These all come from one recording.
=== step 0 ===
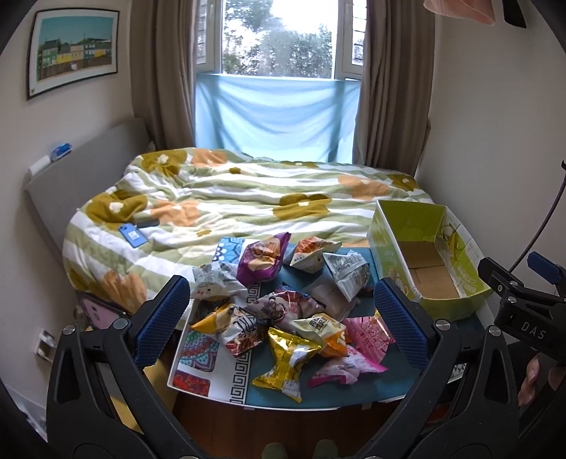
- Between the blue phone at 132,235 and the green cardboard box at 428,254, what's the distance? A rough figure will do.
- 1061 mm
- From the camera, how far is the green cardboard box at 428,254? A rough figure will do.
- 502 mm
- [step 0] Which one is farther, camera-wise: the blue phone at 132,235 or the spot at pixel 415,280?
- the blue phone at 132,235
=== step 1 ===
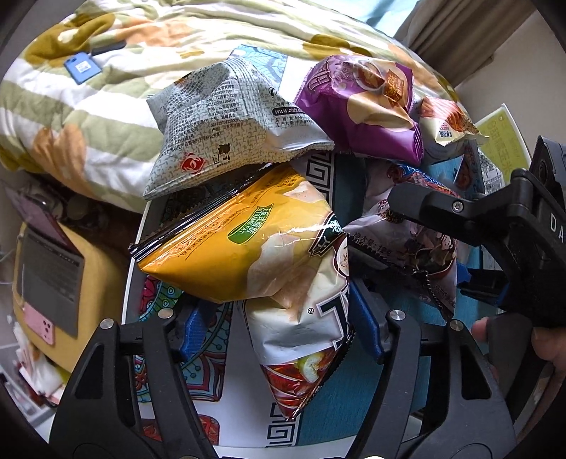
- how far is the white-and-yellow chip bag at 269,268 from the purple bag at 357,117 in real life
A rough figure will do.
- 114 mm
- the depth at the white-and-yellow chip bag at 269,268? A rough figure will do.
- 68 mm
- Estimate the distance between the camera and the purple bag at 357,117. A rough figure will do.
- 127 mm
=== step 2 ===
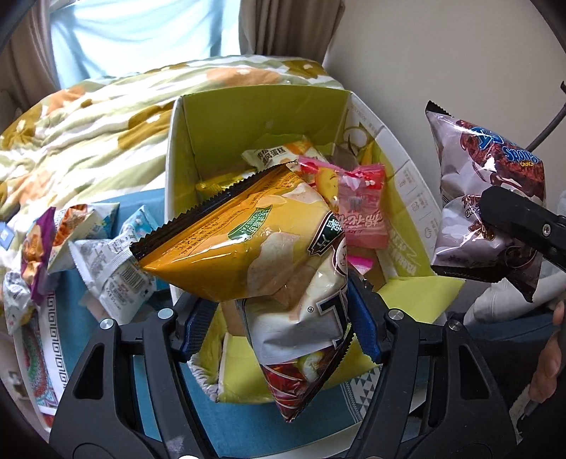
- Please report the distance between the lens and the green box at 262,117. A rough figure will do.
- 271 mm
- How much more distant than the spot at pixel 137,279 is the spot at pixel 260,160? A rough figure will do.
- 101 mm
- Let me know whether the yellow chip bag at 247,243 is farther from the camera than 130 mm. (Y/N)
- N
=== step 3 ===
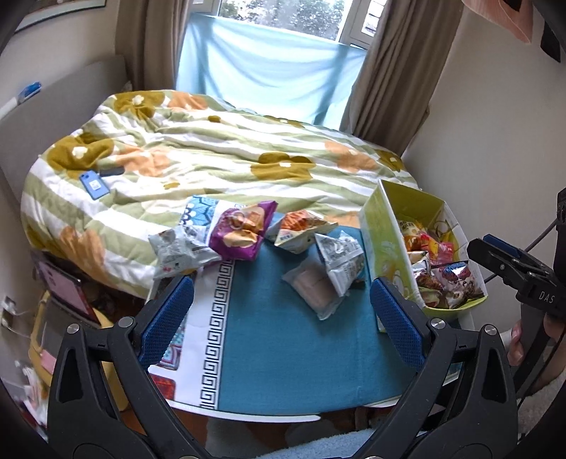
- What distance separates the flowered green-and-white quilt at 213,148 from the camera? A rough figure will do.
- 874 mm
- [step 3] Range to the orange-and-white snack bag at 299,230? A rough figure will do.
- 362 mm
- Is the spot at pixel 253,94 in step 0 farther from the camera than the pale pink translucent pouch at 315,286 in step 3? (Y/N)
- Y
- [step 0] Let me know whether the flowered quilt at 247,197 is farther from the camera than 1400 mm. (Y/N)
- N
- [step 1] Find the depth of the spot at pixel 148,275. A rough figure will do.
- 103 mm
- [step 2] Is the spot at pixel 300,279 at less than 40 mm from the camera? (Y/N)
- N
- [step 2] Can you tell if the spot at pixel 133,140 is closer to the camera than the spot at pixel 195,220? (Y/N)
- N
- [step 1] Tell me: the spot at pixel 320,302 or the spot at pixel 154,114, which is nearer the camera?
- the spot at pixel 320,302
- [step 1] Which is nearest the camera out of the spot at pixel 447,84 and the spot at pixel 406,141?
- the spot at pixel 406,141
